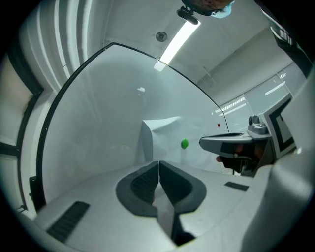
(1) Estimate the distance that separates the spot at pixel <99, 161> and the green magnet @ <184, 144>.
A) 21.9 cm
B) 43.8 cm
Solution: A)
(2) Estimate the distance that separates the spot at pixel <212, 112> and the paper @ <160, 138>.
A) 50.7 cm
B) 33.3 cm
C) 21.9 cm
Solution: A)
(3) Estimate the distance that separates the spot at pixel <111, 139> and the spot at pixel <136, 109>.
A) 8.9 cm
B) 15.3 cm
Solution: A)
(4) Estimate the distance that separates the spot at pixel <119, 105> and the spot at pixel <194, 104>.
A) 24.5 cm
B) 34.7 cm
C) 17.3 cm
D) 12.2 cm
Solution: B)
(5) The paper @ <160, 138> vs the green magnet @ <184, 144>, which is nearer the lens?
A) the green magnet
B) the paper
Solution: B)
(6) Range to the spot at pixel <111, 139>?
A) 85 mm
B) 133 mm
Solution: B)
